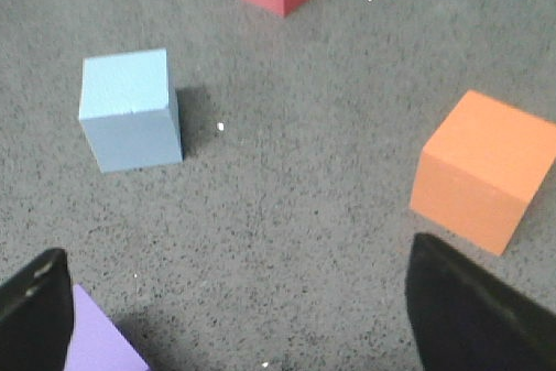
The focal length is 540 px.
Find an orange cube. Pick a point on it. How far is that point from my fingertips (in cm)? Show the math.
Where the fingertips would meet: at (248, 282), depth: about 11.7 cm
Orange cube: at (486, 162), depth: about 29.8 cm
Forward = object depth - fingertip depth = 29.8 - 11.7 = 18.1 cm
Right of the fingertips: about 13.5 cm
Down from the fingertips: about -1.6 cm
Distance = sqrt(forward^2 + right^2 + down^2) = sqrt(18.1^2 + 13.5^2 + (-1.6)^2) = 22.6 cm
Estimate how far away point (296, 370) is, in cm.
29.6
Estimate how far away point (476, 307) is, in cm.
8.7
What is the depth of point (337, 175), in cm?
37.8
